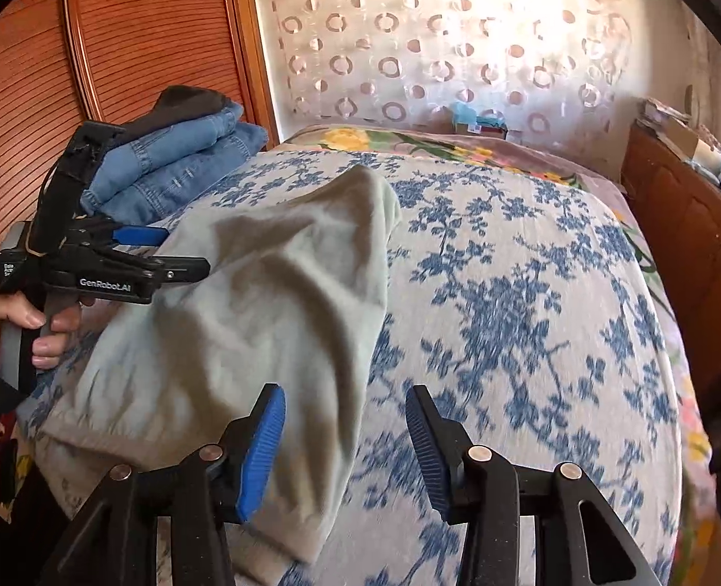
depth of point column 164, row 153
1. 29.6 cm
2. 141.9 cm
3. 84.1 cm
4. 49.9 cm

1

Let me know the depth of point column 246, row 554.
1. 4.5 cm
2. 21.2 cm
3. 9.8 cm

3

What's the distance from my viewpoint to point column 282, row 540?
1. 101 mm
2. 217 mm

1

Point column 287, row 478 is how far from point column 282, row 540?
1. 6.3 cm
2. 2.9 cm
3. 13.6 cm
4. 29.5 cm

2

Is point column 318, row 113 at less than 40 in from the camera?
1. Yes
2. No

2

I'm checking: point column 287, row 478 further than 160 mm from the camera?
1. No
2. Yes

1

